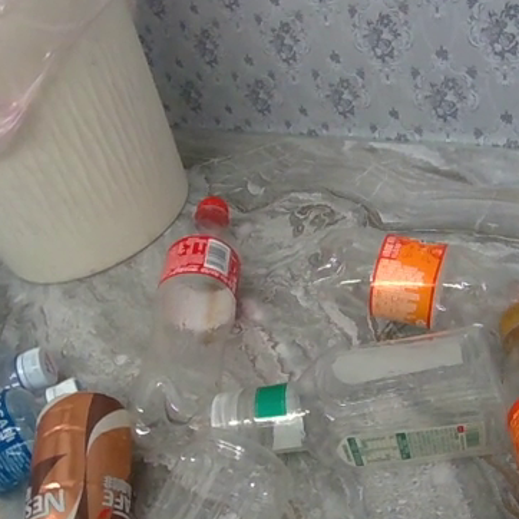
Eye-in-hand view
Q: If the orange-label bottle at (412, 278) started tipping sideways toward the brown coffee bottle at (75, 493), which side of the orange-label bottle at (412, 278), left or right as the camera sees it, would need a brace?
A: left
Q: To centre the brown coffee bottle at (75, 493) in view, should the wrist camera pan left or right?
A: left
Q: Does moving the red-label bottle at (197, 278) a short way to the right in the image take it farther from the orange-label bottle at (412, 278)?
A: no
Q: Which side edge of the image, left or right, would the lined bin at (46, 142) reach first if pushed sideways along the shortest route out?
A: left
